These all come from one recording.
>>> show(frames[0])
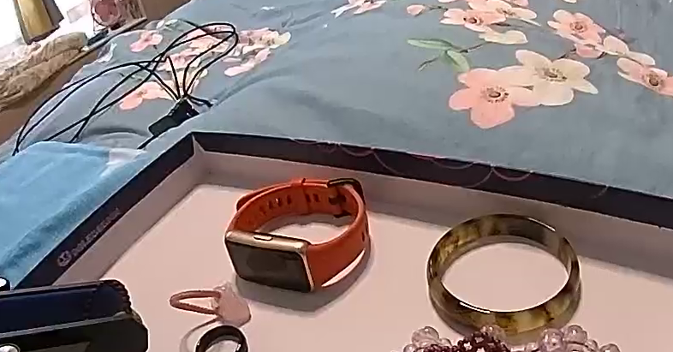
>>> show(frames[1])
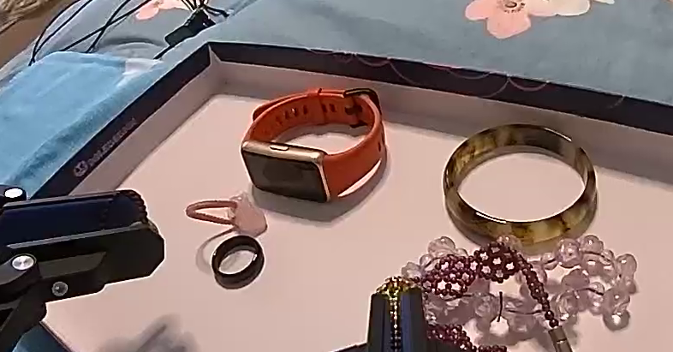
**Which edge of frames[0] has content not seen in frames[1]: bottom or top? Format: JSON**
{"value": "top"}

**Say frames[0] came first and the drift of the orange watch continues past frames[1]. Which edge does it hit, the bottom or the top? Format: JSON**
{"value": "the top"}

